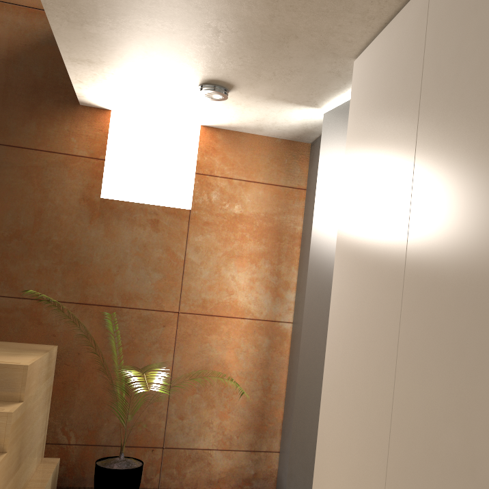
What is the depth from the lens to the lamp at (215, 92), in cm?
346.2
